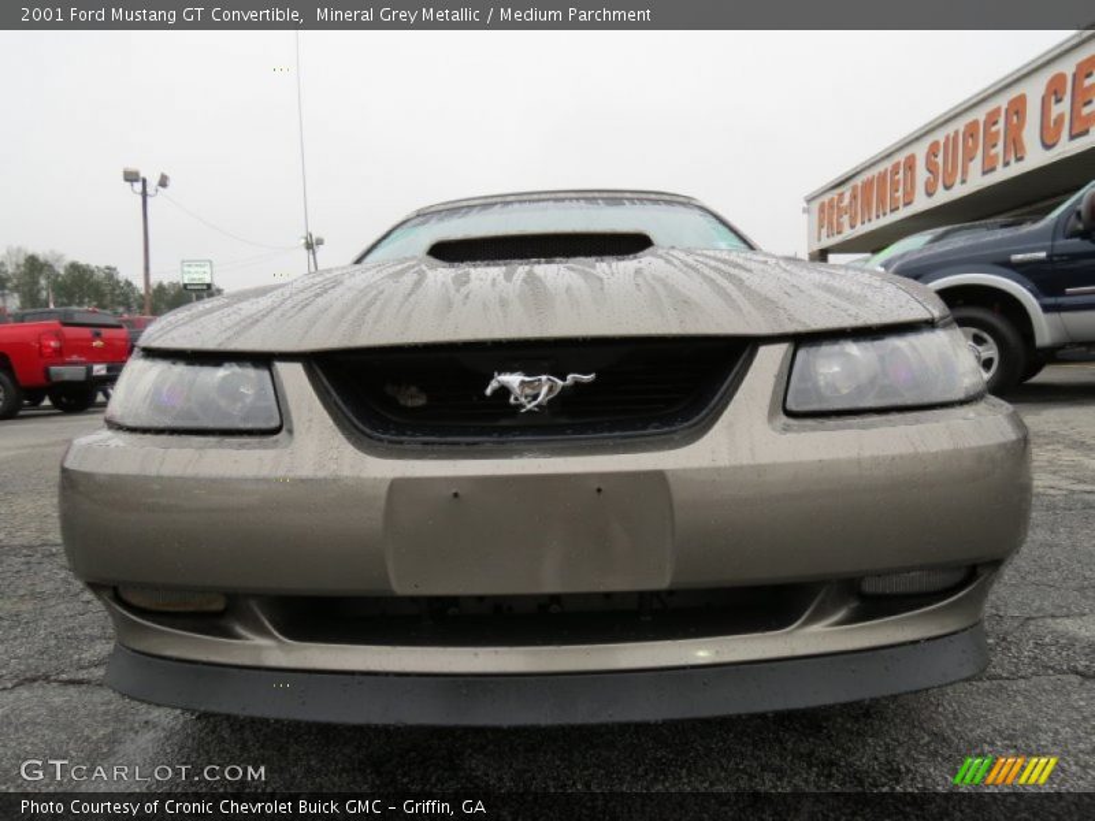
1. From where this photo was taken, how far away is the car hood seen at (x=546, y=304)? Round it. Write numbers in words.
one hundred sixty-one centimetres
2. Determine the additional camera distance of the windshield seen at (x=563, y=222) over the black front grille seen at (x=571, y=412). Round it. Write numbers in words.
one hundred seventeen centimetres
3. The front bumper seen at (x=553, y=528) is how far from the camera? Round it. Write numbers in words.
one hundred forty-three centimetres
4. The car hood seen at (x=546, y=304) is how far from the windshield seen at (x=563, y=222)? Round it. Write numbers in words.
one hundred twenty centimetres
